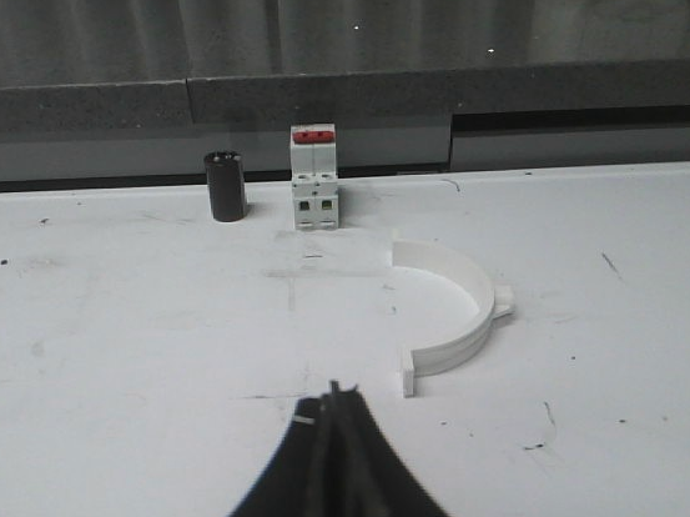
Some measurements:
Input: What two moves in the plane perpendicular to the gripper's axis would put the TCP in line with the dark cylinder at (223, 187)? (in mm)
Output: Left: 83 millimetres; down: 36 millimetres
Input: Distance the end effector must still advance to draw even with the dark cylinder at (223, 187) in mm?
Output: 382 millimetres
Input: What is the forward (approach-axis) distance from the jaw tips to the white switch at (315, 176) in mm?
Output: 368 millimetres
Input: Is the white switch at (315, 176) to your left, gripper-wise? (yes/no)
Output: Yes
